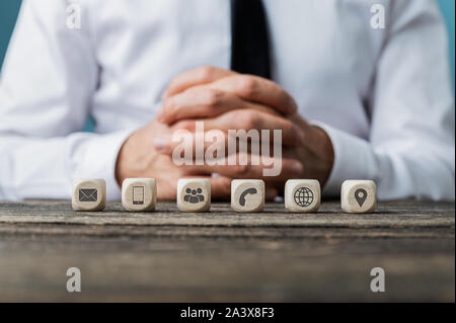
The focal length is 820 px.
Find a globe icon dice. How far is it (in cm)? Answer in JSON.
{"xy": [302, 195], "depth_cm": 46.5}
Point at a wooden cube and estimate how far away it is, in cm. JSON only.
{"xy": [139, 194], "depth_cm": 46.5}
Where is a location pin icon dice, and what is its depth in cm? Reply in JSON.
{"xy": [359, 195], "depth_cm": 46.8}
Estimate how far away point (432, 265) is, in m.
0.326
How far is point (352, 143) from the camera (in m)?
0.685
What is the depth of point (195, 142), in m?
0.594
